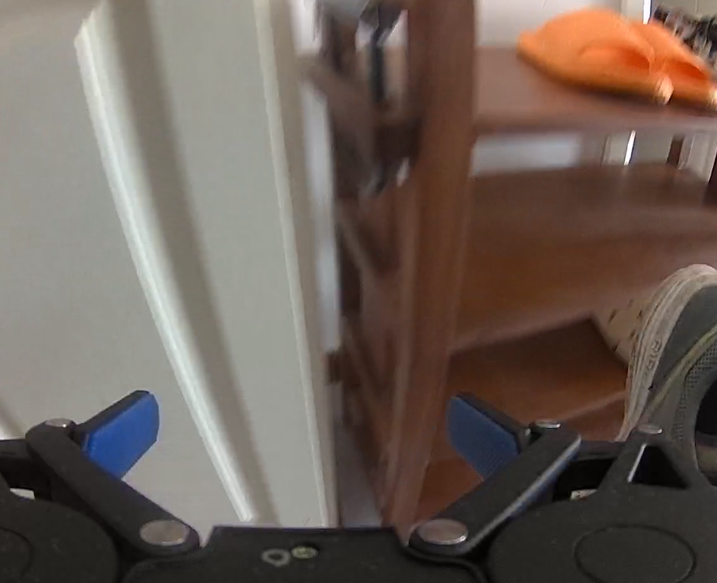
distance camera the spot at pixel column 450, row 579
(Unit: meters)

About 0.053 m from the camera.

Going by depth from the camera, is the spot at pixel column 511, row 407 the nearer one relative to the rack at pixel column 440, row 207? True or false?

false

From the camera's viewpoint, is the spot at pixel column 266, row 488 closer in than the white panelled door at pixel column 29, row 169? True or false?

false

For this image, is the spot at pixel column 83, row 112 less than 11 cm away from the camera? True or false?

false

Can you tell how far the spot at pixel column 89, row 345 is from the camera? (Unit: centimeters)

About 33.2 cm from the camera.

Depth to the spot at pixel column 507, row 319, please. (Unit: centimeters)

Looks like 41.5 cm.

